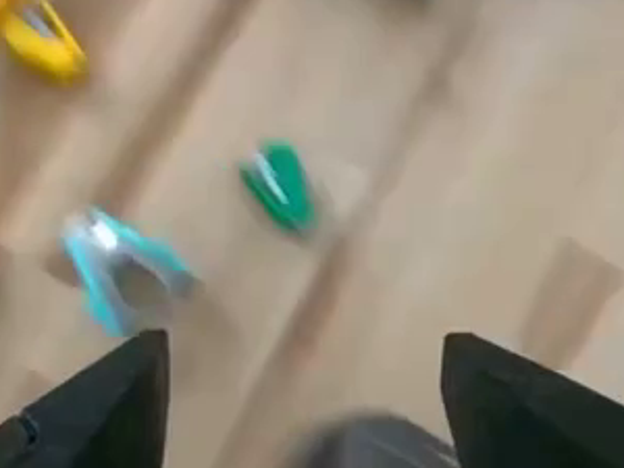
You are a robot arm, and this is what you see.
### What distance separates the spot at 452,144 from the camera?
33.8 centimeters or so.

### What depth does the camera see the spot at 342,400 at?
Around 30.7 centimeters.

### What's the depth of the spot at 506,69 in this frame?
It's roughly 34.9 centimeters from the lens.

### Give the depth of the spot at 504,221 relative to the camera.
I'd say 33.4 centimeters.

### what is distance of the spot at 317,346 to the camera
Approximately 31.0 centimeters.

